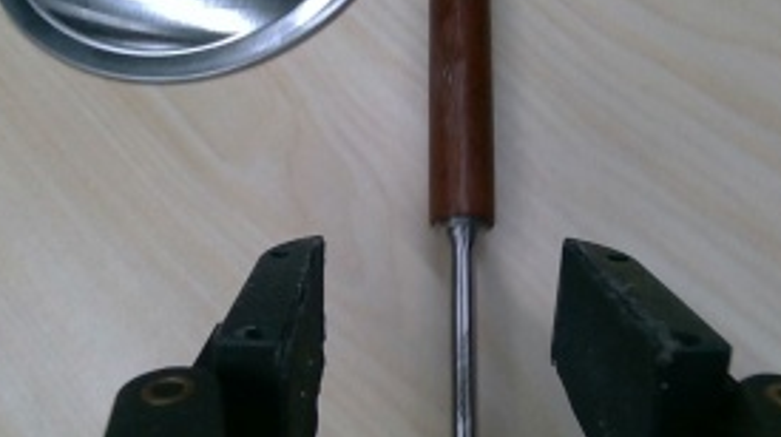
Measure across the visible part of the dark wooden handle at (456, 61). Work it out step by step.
Real span ≈ 1.7 cm
Endpoints: (430, 61), (489, 61)
Span in pixels = 489 - 430 = 59 px
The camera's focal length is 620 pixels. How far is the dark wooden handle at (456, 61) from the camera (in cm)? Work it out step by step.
Depth = focal length · real span / span in pixels = 620 · 1.7 / 59 = 17.9 cm
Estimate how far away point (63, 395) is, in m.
0.171
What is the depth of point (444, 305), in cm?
17.0
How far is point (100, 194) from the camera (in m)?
0.187
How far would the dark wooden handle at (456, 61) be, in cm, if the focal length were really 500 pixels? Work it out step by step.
Depth = focal length · real span / span in pixels = 500 · 1.7 / 59 = 14.4 cm
